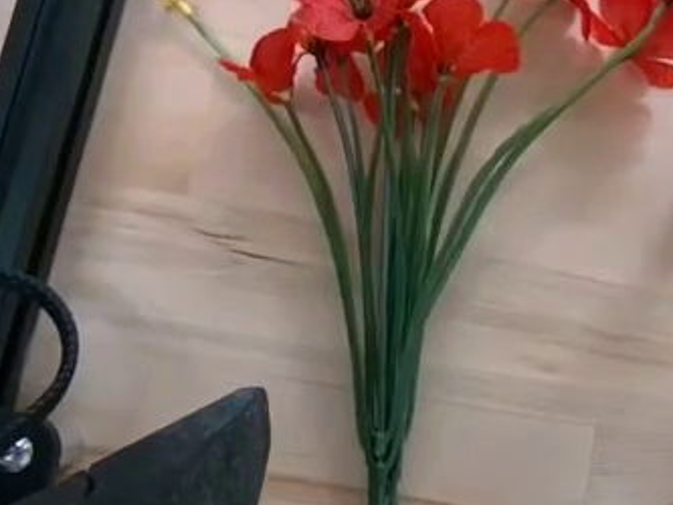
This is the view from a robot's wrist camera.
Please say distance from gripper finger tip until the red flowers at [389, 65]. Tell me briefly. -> 13.0 cm, roughly.
